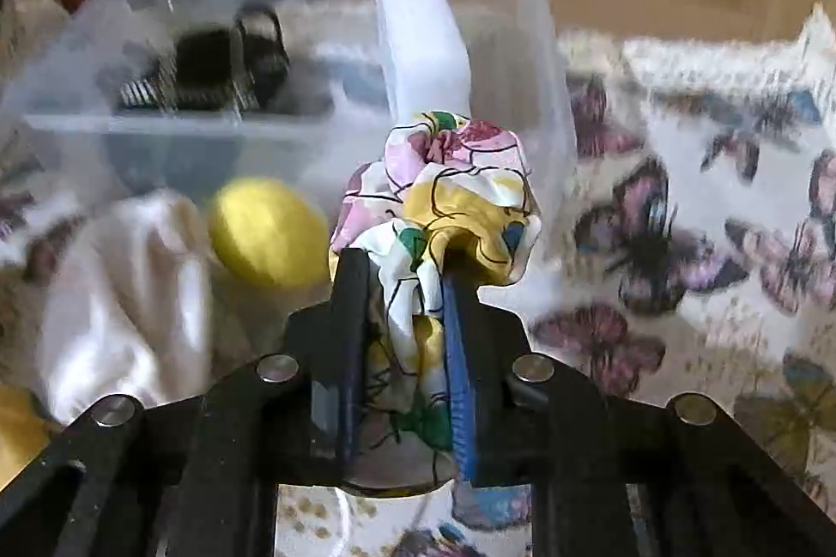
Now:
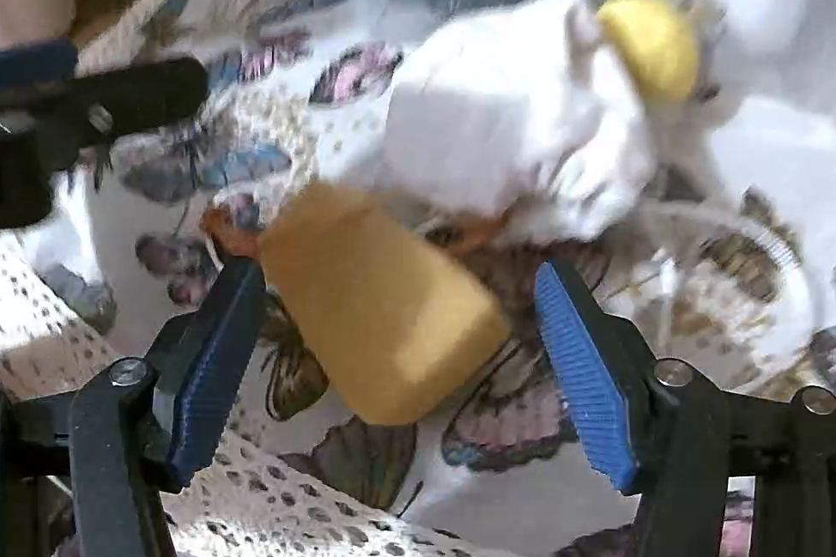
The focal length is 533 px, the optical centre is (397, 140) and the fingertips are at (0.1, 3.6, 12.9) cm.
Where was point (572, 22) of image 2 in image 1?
[153, 237]
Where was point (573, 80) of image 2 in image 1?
[148, 302]
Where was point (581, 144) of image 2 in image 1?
[111, 383]
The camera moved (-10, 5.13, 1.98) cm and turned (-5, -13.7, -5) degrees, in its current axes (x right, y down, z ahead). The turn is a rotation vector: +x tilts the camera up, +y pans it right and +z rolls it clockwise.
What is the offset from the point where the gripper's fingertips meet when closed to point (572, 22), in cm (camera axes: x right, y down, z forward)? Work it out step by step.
Match in image 1: (153, 237)
Lens distortion: too large to triangulate
Depth by eye: about 16.4 cm
Right of the camera: about 5.7 cm
Down from the camera: about -3.8 cm
Offset = (right, down, depth) - fingertips = (5.7, -3.8, 16.4) - (0.1, 3.6, 12.9) = (5.6, -7.4, 3.5) cm
Would closing now pinch that exact spot? no
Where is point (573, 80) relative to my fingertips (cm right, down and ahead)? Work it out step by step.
Match in image 1: (148, 302)
Lens distortion: too large to triangulate
Depth by eye: about 14.7 cm
Right of the camera: about 5.1 cm
Down from the camera: about -1.7 cm
Offset = (right, down, depth) - fingertips = (5.1, -1.7, 14.7) - (0.1, 3.6, 12.9) = (5.0, -5.3, 1.8) cm
Would closing now pinch that exact spot? no
